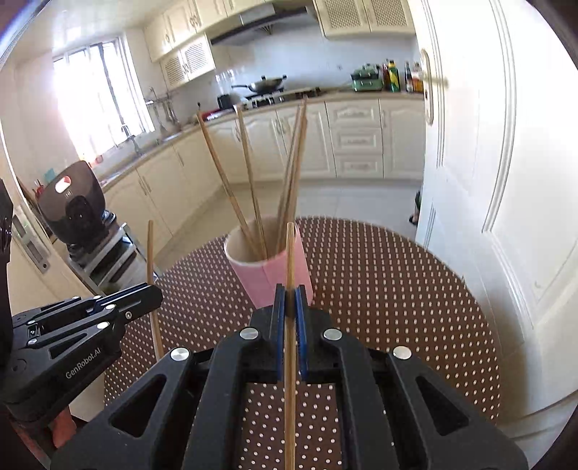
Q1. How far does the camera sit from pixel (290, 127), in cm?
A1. Estimated at 161.8 cm.

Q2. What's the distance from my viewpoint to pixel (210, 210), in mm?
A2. About 1978 mm from the camera.

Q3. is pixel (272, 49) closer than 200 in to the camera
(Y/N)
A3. Y

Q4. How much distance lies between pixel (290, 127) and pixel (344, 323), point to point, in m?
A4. Around 1.680 m, point to point.

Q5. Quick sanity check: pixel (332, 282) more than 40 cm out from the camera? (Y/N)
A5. N

